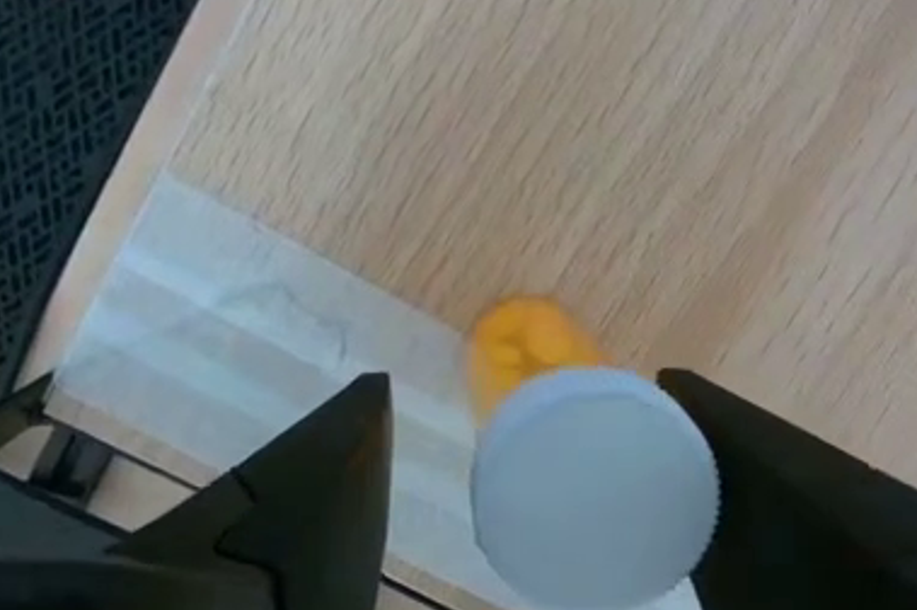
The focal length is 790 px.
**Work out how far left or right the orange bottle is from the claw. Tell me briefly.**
Taken left-right from the claw, the orange bottle is located 0.2 cm to the right.

